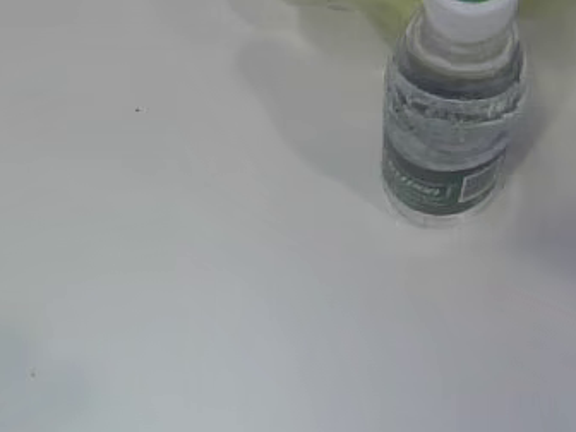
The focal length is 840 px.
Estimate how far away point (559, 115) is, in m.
0.454
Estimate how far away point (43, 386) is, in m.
0.453
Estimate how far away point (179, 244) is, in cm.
46.2
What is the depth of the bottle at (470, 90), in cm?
33.1
